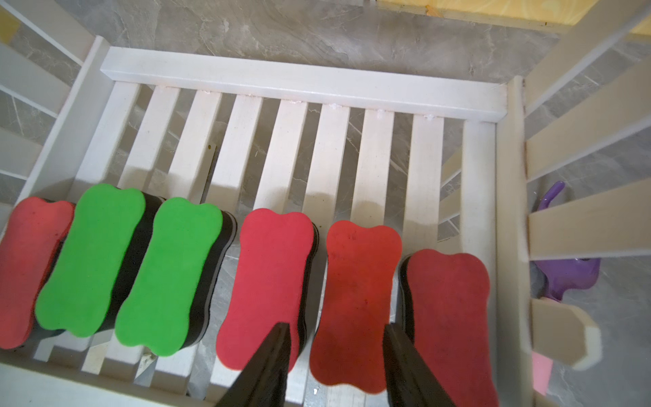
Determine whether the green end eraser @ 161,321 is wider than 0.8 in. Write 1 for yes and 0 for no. 1
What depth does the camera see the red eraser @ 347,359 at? About 10.2 cm
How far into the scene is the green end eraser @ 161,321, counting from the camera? About 11.1 cm
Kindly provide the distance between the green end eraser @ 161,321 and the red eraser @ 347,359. About 9.1 cm
